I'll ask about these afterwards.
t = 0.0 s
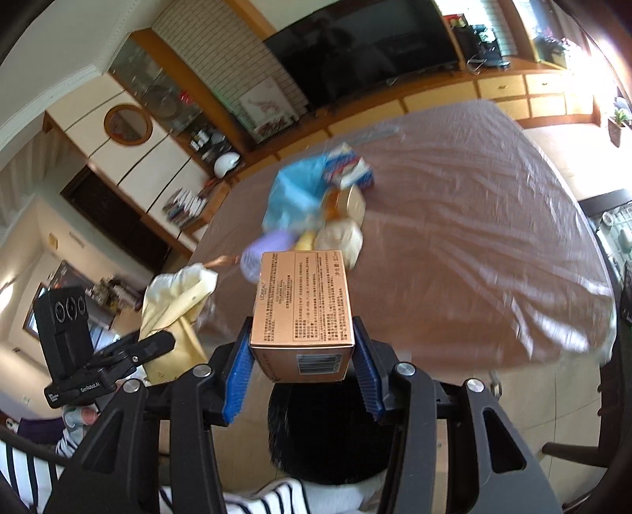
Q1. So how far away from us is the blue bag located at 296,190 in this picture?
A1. Looks like 31 centimetres.

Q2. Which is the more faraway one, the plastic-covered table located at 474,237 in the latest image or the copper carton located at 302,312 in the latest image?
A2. The plastic-covered table lies farther out.

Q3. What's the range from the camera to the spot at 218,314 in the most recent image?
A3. I'd estimate 34 centimetres.

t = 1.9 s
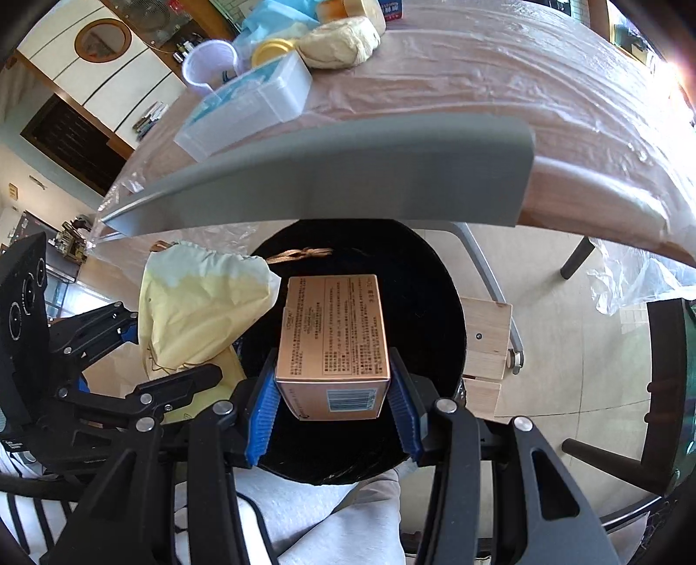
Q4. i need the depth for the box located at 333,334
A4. About 11 centimetres from the camera.

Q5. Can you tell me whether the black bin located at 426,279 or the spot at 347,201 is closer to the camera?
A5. The spot at 347,201 is closer to the camera.

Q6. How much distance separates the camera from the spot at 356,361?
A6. That's 10 centimetres.

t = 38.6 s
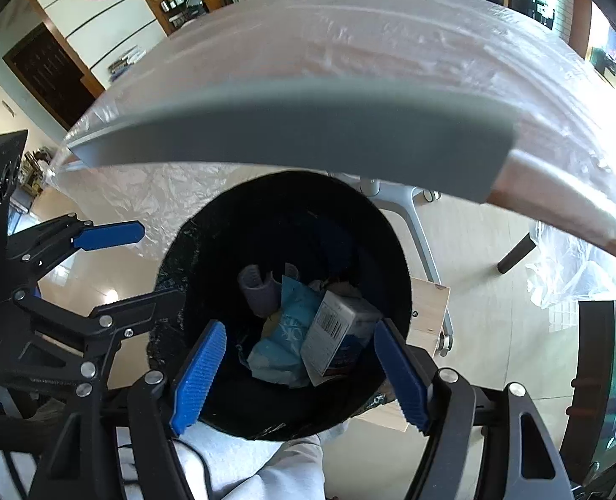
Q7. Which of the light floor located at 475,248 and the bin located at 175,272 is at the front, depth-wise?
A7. I'd say the bin.

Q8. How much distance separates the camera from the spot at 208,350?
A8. It's roughly 9 centimetres from the lens.

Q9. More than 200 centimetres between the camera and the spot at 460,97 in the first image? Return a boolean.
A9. False

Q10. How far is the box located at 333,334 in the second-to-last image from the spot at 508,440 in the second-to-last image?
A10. Just about 8 centimetres.

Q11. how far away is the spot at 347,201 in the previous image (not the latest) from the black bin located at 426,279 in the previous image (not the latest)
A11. 12 centimetres or so.

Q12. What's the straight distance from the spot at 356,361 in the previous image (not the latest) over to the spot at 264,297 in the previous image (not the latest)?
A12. ~7 centimetres

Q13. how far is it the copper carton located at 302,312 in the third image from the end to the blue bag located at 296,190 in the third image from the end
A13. Around 24 centimetres, point to point.

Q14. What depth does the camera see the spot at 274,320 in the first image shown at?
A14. The depth is 10 centimetres.

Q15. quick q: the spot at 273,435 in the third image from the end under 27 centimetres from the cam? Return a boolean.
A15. True

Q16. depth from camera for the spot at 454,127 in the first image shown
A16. 29 centimetres or so.

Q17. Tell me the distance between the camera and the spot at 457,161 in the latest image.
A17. About 7 centimetres from the camera.

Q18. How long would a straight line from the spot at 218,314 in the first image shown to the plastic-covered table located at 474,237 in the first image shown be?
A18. About 34 centimetres, straight-line.

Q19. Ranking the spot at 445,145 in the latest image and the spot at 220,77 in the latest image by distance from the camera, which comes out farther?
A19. The spot at 220,77 in the latest image is the more distant one.

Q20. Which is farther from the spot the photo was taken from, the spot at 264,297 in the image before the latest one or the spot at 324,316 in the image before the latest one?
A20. Farther: the spot at 264,297 in the image before the latest one

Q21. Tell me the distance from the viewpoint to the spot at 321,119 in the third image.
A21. Approximately 8 centimetres.

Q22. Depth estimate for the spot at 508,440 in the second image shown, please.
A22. 6 centimetres.

